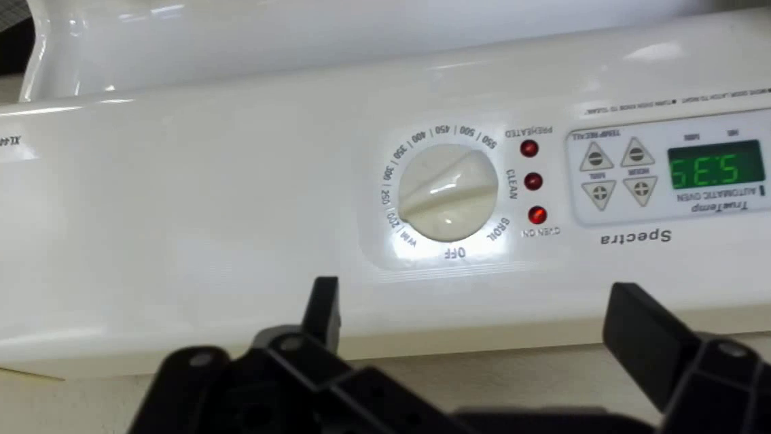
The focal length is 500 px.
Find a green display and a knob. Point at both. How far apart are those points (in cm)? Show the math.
Green display: pixel (724, 164), depth ≈ 25.3 cm
Knob: pixel (446, 192), depth ≈ 25.8 cm
Difference in the image plane ≈ 14.1 cm
Depth difference = 25.8 − 25.3 = 0.5 cm
Distance = √(difference in the image plane² + depth difference²) = √(14.1² + 0.5²) = 14.1 cm
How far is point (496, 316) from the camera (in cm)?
25.6
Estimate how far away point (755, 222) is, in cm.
24.8
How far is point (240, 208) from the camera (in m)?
0.277
